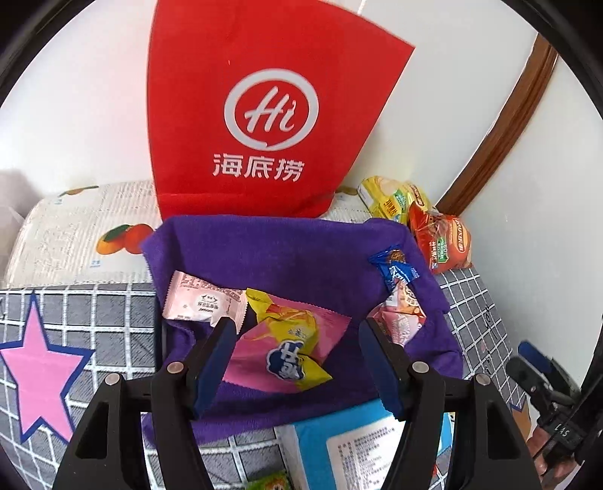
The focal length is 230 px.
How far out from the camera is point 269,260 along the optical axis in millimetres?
262

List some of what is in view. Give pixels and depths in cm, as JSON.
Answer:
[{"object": "purple cloth", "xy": [286, 248], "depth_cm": 27.2}]

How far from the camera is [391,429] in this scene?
0.450 ft

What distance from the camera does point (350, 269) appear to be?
0.29m

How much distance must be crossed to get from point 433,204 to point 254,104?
24.39 inches

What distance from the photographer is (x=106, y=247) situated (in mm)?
210

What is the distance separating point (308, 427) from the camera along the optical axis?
5.15 inches

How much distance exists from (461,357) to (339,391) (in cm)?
17.6

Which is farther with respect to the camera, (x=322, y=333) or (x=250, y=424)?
(x=322, y=333)

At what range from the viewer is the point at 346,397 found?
185mm

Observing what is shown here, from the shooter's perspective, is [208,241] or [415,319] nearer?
[415,319]

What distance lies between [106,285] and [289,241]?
0.718ft

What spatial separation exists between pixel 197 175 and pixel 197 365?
20.0cm

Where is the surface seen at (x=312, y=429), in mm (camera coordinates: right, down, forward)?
(11, 117, 130)

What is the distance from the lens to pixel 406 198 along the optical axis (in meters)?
0.36

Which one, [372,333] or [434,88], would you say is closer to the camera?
[372,333]

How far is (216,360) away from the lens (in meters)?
0.08

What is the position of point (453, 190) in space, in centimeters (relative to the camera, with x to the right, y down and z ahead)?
(45.1, -20.3, 53.5)
